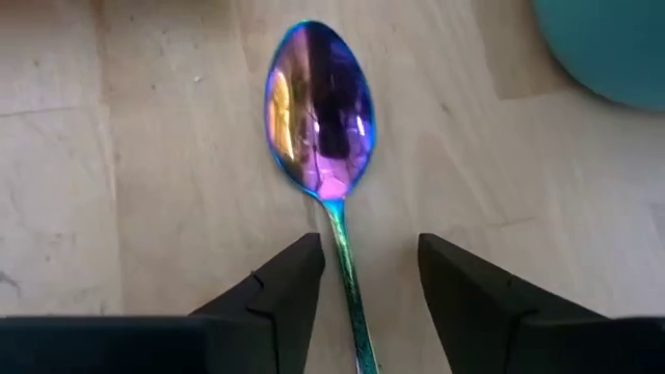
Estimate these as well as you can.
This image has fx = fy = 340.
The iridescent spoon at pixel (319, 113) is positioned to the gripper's left.
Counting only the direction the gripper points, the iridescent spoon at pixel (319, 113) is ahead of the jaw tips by 0.009m.
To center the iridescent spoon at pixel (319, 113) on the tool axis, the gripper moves 0.015m to the left and 0.041m up.
